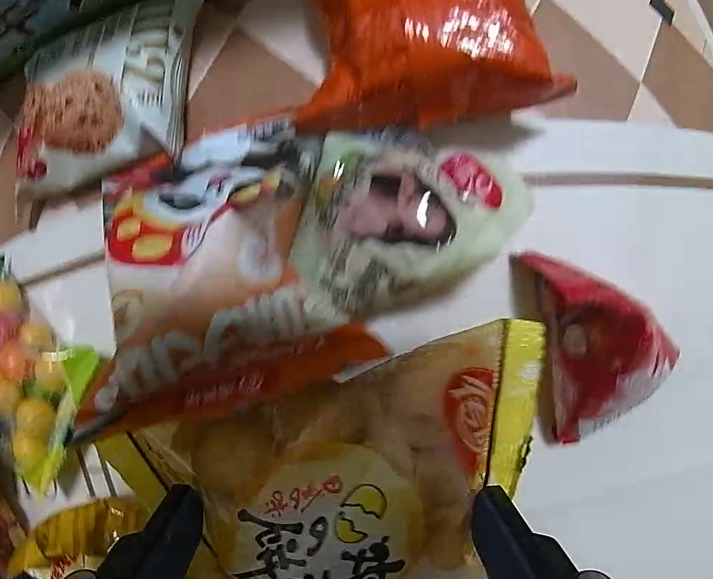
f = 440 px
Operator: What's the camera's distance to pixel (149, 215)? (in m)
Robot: Approximately 0.112 metres.
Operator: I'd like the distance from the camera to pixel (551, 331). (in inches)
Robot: Pixel (551, 331) sits about 4.8 inches away.
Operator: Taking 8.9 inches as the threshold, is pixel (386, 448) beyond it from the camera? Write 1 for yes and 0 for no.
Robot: 0
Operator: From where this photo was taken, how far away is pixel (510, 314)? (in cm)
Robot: Pixel (510, 314) sits about 13.2 centimetres away.
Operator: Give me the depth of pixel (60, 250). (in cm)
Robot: Estimated at 14.7 centimetres.
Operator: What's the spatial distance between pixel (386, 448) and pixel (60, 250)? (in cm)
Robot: Somewhere around 14.4 centimetres.
